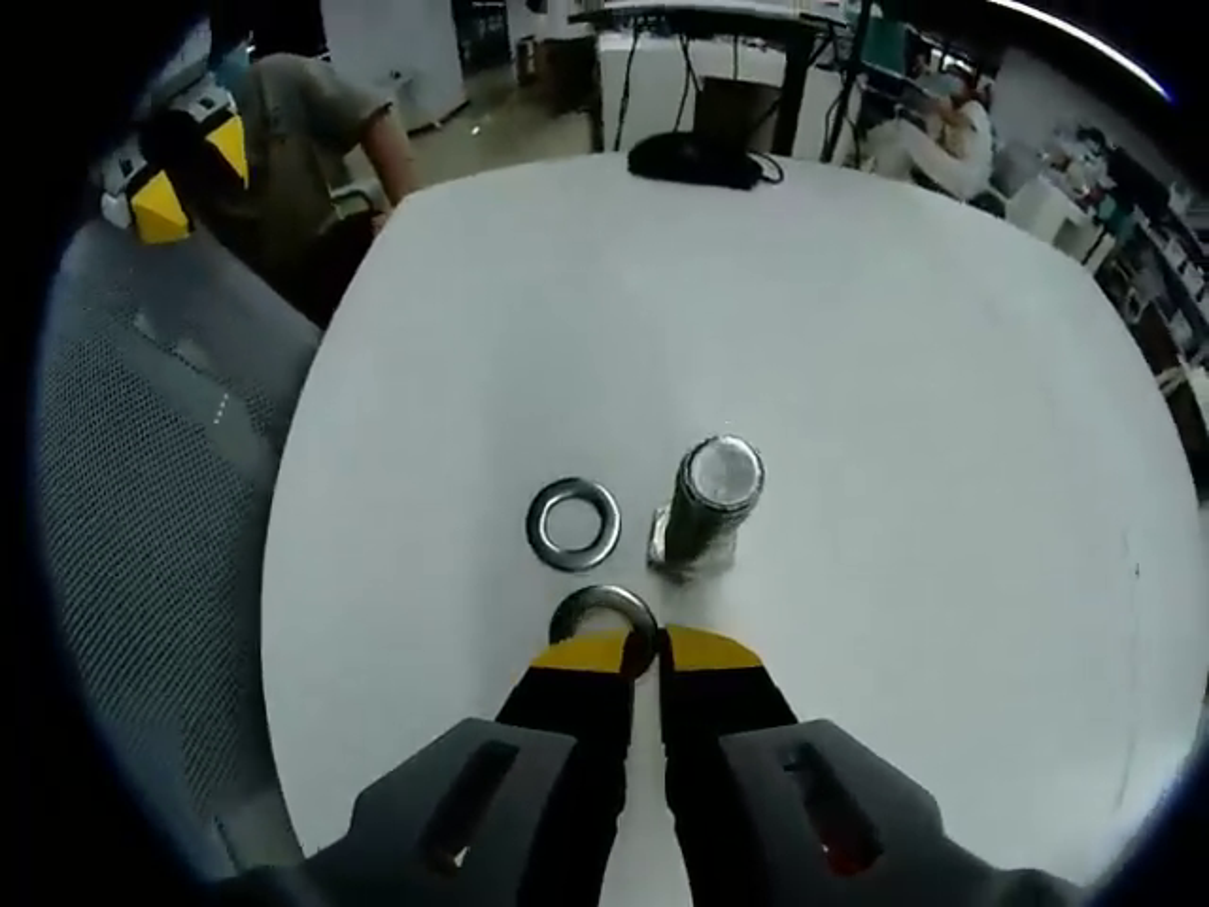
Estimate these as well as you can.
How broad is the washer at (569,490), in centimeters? 3.7
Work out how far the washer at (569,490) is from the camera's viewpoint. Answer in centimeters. 15.6
